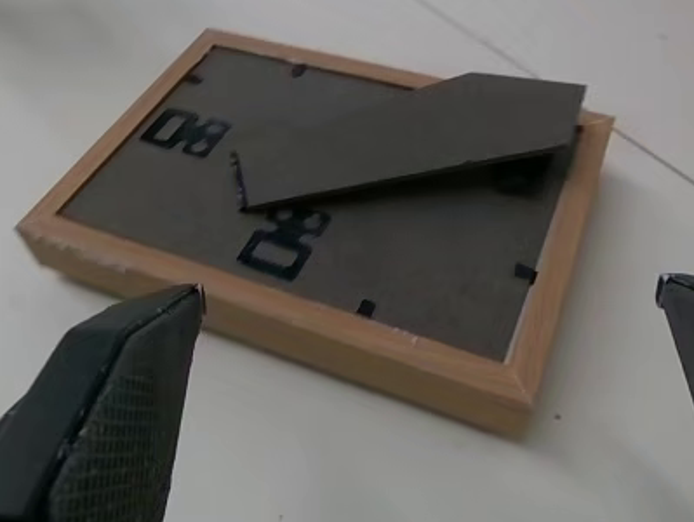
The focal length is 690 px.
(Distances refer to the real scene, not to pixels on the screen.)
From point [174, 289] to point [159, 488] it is 0.028 m.
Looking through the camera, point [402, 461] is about 0.177 m away.
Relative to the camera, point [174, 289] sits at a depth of 0.099 m.
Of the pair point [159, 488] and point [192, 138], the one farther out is point [192, 138].
